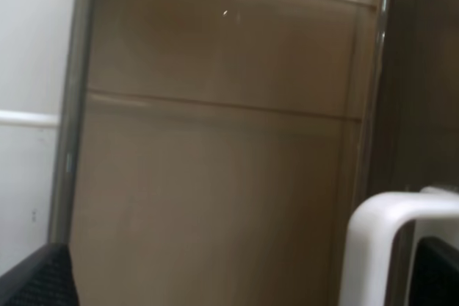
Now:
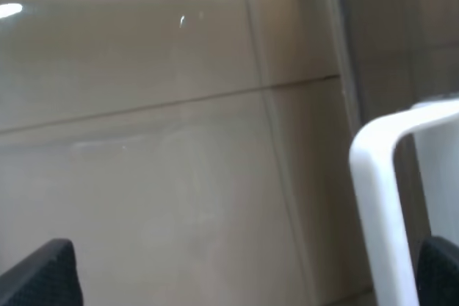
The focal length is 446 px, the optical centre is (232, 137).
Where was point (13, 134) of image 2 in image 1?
[122, 93]
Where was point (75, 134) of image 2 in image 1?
[174, 109]
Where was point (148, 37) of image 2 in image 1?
[265, 39]
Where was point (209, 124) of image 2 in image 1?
[291, 135]
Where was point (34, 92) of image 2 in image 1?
[152, 60]
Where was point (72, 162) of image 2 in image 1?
[164, 133]
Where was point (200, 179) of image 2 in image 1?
[267, 184]
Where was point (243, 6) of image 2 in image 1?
[355, 36]
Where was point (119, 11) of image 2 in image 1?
[248, 8]
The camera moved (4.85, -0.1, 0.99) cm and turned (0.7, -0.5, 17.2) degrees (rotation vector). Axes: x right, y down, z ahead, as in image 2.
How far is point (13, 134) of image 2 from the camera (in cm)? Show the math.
In image 1: (122, 93)
Lens distortion: small
With the camera's turn undone = (122, 93) rotated by (-0.7, 0.5, -17.2) degrees = (119, 132)
Shift in x = 119 - 13 = 106 px
Pixels from centre = 119 - 232 = -113 px
Depth = (focal length * move right - pixels from centre * move ahead) / shift = (446 * 4.85 - (-113) * 0.99) / 106 = (2163.1 - (-111.87)) / 106 = 2274.97 / 106 = 21.5 cm
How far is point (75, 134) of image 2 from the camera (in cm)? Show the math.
In image 1: (174, 109)
Lens distortion: small
With the camera's turn undone = (174, 109) rotated by (-0.7, 0.5, -17.2) degrees = (173, 132)
Shift in x = 173 - 75 = 98 px
Pixels from centre = 173 - 232 = -59 px
Depth = (focal length * move right - pixels from centre * move ahead) / shift = (446 * 4.85 - (-59) * 0.99) / 98 = (2163.1 - (-58.41)) / 98 = 2221.51 / 98 = 22.7 cm
